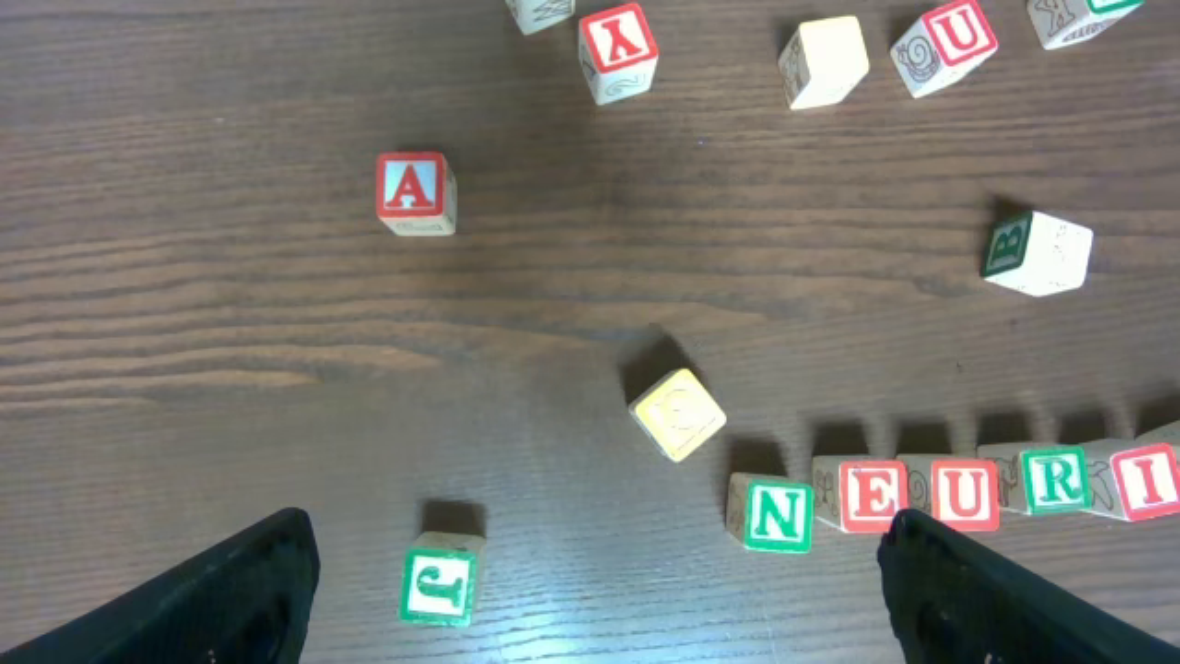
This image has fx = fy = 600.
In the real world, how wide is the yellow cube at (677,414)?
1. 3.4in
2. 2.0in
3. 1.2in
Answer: 3
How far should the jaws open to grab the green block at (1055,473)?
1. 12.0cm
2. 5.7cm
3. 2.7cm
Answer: 3
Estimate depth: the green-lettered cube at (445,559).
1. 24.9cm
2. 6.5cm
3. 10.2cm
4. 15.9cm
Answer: 1
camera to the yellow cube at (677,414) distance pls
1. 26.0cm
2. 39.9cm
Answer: 1
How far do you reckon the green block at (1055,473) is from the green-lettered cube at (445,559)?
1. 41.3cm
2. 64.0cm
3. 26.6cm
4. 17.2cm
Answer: 3
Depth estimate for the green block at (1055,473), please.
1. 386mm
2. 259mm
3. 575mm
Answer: 2
